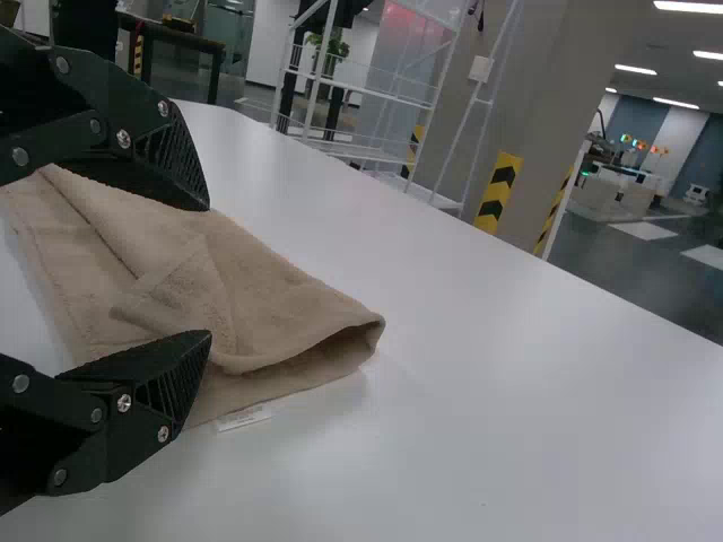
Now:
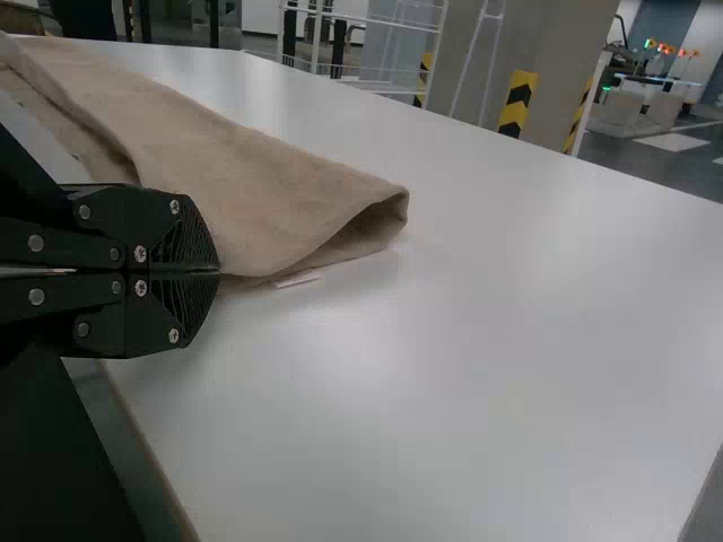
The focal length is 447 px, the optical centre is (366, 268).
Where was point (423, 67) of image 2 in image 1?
[413, 139]
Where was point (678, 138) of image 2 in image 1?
[649, 227]
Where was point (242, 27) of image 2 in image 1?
[246, 77]
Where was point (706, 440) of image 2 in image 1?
out of view
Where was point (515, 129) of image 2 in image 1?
[497, 207]
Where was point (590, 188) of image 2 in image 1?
[569, 306]
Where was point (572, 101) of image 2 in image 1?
[553, 186]
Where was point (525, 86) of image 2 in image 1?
[510, 168]
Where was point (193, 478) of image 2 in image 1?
out of view
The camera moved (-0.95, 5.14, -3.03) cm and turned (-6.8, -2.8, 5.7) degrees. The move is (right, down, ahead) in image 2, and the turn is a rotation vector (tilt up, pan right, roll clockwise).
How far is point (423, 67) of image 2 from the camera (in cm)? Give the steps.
Match in image 1: (413, 139)
Lens distortion: small
With the camera's turn undone = (413, 139) rotated by (6.8, 2.8, -5.7) degrees = (421, 73)
Parallax in y = 73 − 67 = 6 px, too small to triangulate
Estimated depth ≈ 266.8 cm
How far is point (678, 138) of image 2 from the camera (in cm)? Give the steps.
Match in image 1: (649, 227)
Lens distortion: small
With the camera's turn undone = (649, 227) rotated by (6.8, 2.8, -5.7) degrees = (679, 140)
Parallax in y = 140 − 138 = 2 px, too small to triangulate
Estimated depth ≈ 654.0 cm
